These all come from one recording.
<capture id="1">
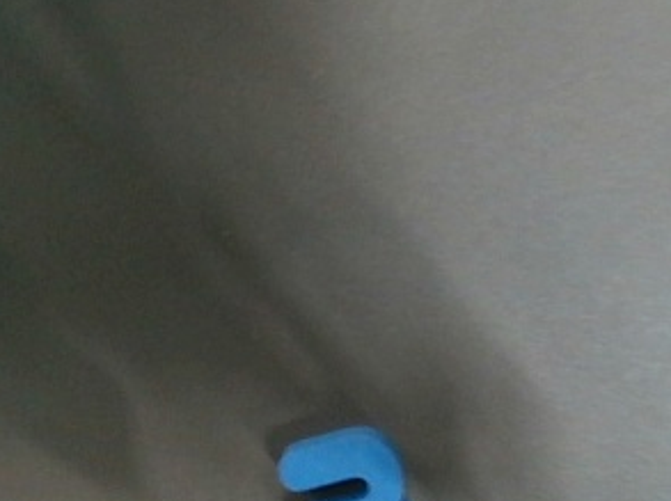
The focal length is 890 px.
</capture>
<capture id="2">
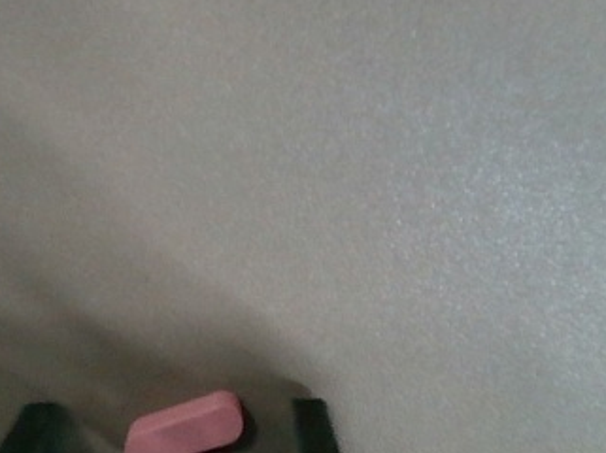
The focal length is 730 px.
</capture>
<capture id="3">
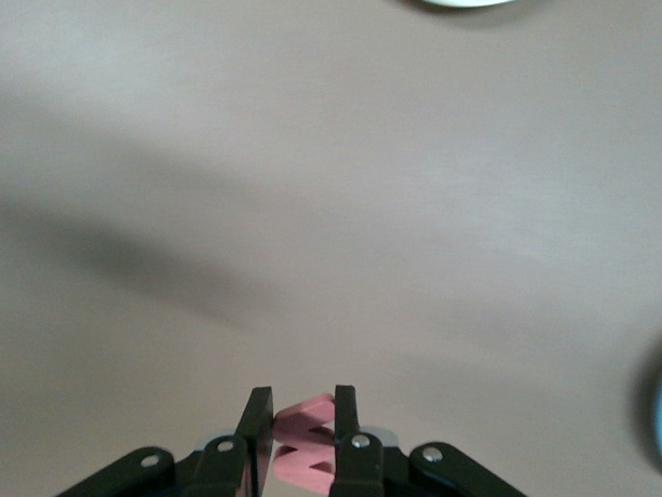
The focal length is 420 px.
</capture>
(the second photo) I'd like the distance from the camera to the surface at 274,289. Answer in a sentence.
The depth of the surface at 274,289 is 0.158 m.
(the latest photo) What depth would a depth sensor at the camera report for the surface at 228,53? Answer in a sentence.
The scene depth at the surface at 228,53 is 0.338 m.
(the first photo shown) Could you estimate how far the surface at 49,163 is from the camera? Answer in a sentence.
The surface at 49,163 is at a depth of 0.192 m.
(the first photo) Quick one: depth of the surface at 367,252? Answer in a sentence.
The surface at 367,252 sits 0.186 m from the camera.
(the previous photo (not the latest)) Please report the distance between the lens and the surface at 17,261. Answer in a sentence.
The camera sees the surface at 17,261 at a depth of 0.150 m.
